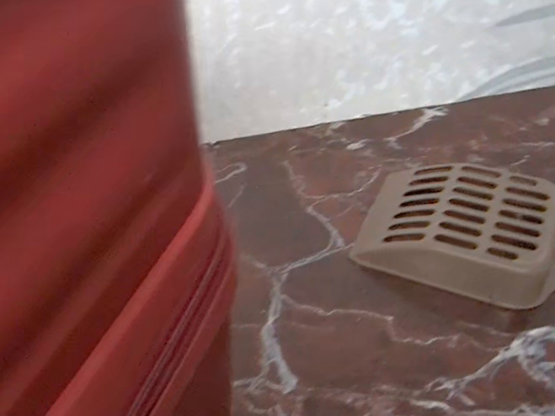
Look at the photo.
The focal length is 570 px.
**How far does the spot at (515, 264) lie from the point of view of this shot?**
approx. 337 mm

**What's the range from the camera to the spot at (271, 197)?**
approx. 414 mm

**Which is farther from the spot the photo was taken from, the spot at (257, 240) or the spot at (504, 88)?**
the spot at (504, 88)

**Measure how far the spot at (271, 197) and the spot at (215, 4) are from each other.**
approx. 142 mm

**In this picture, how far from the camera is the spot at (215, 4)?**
approx. 435 mm

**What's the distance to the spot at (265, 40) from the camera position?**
approx. 461 mm

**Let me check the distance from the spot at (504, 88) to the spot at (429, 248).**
approx. 240 mm

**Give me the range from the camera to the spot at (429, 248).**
approx. 347 mm

